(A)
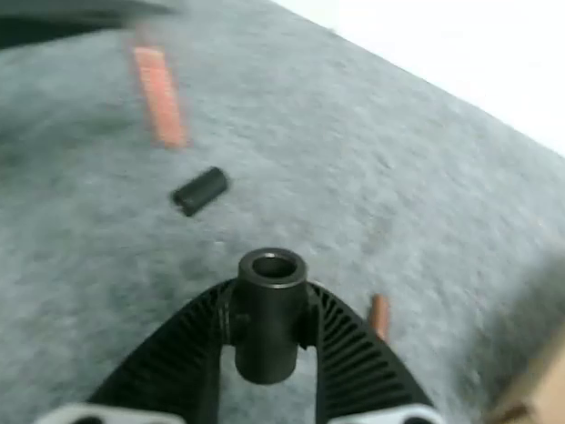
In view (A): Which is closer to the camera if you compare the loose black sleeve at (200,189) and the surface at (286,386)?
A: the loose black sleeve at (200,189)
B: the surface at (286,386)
B

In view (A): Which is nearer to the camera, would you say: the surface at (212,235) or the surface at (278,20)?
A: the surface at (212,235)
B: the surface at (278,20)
A

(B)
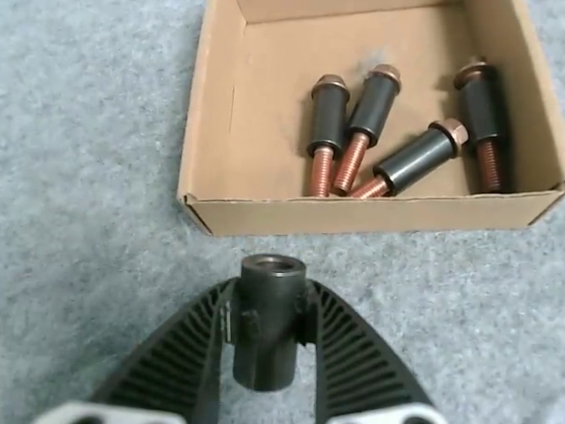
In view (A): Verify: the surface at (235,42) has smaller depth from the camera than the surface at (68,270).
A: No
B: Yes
A

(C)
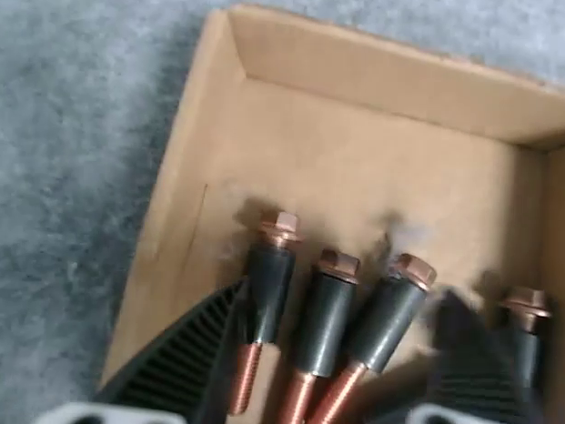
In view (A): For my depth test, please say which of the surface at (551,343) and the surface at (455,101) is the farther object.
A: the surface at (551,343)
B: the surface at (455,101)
B

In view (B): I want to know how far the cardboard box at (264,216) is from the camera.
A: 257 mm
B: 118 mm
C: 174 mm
C

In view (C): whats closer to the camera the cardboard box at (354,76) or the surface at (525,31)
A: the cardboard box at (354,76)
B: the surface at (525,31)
A

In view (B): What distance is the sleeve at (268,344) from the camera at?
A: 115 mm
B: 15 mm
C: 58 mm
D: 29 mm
A

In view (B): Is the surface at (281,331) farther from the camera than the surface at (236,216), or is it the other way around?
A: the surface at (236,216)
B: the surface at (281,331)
A

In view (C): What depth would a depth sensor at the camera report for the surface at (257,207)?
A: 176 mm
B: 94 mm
A

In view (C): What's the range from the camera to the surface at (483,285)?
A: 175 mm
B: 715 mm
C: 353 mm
A

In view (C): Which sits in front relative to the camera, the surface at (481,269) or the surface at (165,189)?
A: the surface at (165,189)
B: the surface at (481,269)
A

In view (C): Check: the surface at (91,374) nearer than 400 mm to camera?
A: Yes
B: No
A

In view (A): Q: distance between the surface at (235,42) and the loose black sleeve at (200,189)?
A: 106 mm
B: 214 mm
B

